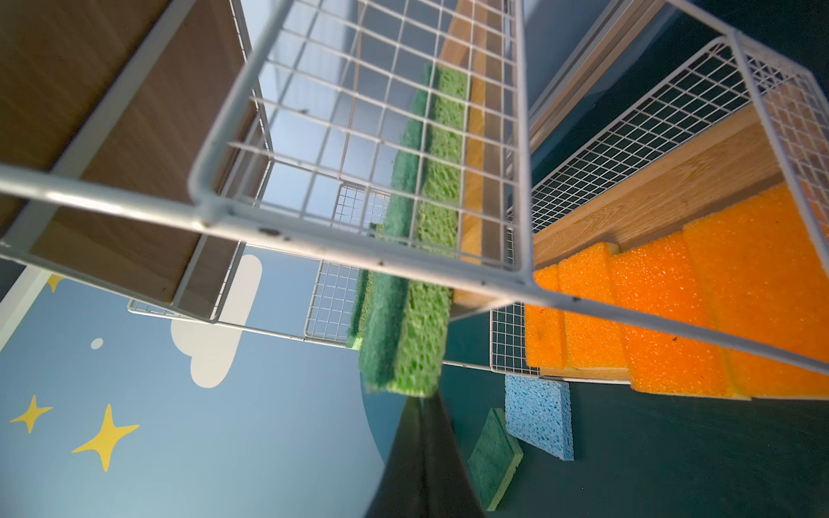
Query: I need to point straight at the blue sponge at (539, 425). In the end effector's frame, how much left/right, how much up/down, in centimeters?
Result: 16 to the right, 27 down
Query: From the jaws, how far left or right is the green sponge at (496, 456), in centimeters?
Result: 12 to the right
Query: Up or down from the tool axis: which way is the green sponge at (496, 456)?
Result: down
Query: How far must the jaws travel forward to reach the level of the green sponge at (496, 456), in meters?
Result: 0.19
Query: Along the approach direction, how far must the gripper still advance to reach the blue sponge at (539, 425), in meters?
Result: 0.17
